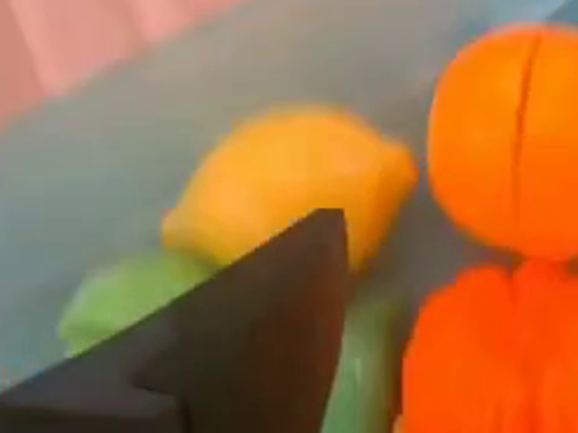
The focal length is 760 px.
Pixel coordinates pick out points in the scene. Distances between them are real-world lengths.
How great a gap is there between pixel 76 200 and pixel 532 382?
0.138 m

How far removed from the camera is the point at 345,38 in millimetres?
213

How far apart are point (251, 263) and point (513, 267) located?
11.5 cm

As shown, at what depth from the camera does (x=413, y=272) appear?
0.197 metres

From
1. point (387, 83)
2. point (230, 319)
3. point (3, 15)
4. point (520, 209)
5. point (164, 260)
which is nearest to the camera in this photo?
point (230, 319)

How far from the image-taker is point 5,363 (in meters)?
0.225

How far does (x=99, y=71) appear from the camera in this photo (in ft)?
0.771

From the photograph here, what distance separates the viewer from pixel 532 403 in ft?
0.498

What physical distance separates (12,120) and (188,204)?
8.2 cm

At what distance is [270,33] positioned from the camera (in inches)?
8.72

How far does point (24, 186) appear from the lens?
9.25 inches

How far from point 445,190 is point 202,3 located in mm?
105

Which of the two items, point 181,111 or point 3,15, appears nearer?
point 181,111

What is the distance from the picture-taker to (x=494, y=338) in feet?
0.523

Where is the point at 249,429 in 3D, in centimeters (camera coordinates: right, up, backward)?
(-0.3, -2.1, -7.9)

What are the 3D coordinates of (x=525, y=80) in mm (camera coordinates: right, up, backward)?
(50, 29, -155)

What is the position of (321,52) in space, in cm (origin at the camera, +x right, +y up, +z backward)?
(1.0, 4.7, -21.5)

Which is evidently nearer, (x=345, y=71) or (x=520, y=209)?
(x=520, y=209)

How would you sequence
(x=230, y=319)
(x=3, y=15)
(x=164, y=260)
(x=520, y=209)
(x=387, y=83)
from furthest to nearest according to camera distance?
(x=3, y=15) > (x=387, y=83) > (x=164, y=260) > (x=520, y=209) > (x=230, y=319)

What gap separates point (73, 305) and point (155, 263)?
0.018 metres

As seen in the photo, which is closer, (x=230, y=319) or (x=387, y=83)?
(x=230, y=319)

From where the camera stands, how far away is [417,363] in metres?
0.167

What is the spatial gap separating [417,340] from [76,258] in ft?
0.336
